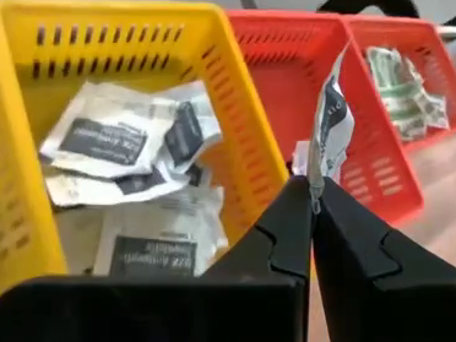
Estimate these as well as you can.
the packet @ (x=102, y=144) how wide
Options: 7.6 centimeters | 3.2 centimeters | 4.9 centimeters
4.9 centimeters
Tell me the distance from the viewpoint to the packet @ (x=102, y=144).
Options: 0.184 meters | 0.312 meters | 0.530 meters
0.184 meters
